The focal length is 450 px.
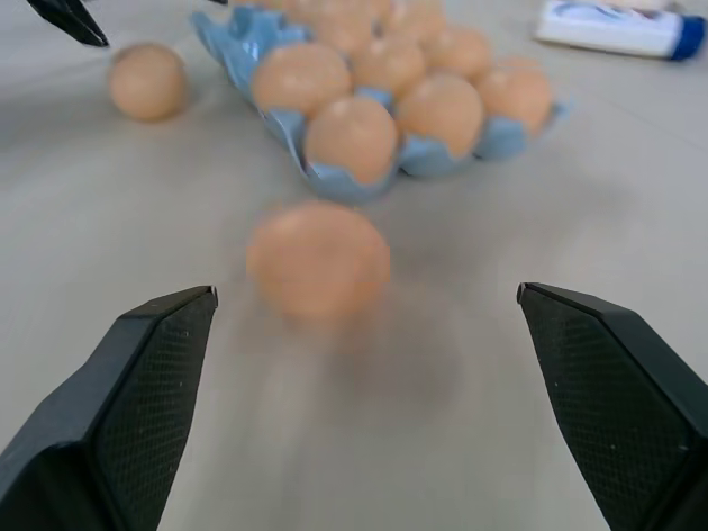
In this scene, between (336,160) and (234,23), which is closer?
(336,160)

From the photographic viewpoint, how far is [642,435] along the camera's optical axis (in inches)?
2.50

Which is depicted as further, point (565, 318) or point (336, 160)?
point (336, 160)

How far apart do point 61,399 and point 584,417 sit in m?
0.08

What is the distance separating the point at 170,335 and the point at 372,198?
15.8 centimetres

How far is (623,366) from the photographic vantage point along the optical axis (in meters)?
0.07

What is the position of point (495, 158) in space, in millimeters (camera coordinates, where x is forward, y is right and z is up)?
(246, 78, 59)

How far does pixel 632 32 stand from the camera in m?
0.36

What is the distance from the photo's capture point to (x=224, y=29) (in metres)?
0.28

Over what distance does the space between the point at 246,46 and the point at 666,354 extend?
27.4cm

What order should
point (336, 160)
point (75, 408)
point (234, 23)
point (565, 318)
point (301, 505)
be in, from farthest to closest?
1. point (234, 23)
2. point (336, 160)
3. point (301, 505)
4. point (565, 318)
5. point (75, 408)

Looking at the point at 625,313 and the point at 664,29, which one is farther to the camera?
the point at 664,29

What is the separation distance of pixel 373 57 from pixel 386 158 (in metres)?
0.07

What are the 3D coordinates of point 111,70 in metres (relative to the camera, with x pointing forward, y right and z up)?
(0.245, -0.136, 0.110)

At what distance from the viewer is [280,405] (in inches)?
5.54

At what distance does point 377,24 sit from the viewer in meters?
0.29

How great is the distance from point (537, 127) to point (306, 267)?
6.04 inches

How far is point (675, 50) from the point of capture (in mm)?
362

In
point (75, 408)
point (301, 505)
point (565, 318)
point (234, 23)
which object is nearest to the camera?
point (75, 408)

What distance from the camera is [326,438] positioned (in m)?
0.13

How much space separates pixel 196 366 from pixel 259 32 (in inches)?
10.01

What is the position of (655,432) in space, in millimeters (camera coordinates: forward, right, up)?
(61, 41, -23)

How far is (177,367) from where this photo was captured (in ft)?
0.26
